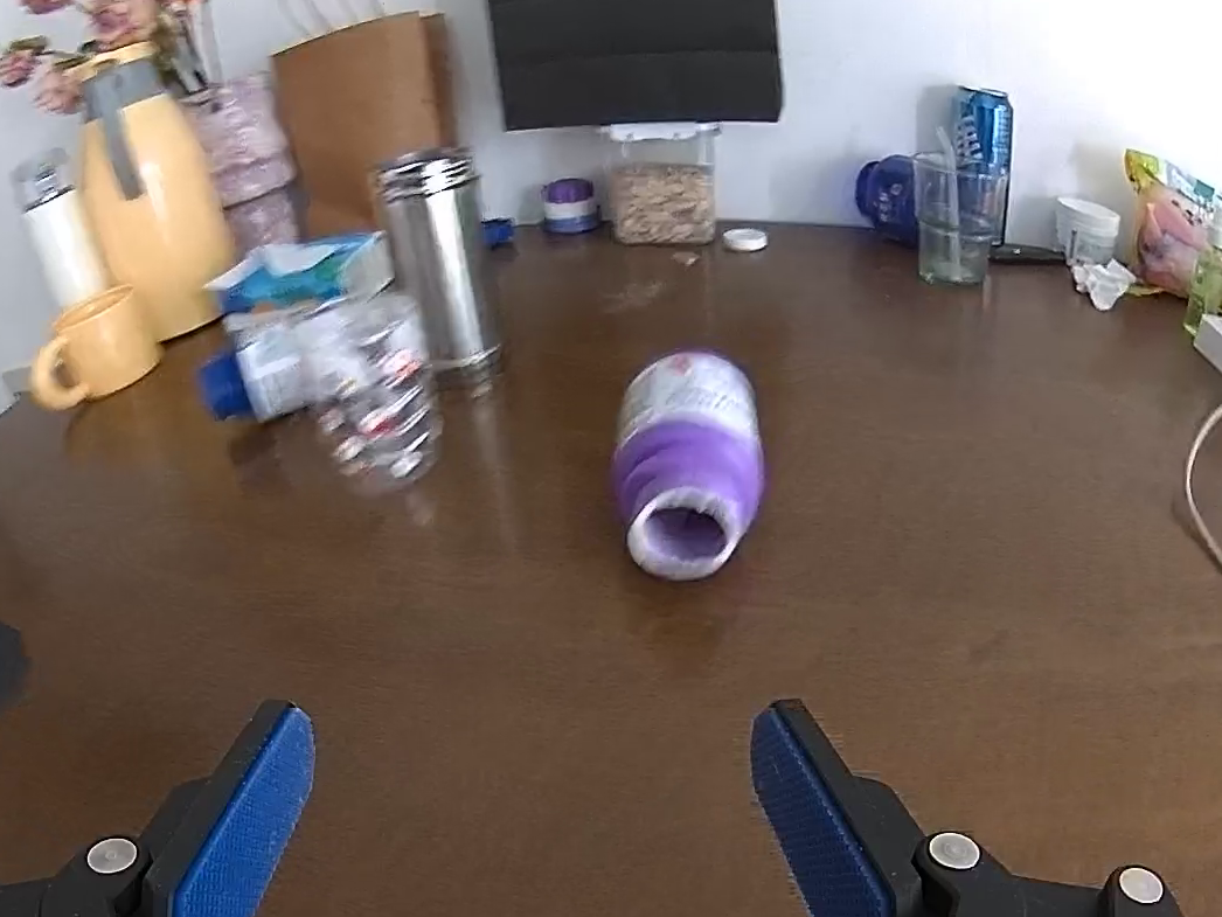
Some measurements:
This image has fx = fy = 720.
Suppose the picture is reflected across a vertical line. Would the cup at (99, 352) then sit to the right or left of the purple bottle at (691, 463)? right
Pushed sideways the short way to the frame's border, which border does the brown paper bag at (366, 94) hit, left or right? left
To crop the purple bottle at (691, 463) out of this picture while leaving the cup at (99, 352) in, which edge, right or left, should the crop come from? right
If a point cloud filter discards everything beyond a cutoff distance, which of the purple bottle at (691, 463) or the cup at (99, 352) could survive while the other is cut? the purple bottle
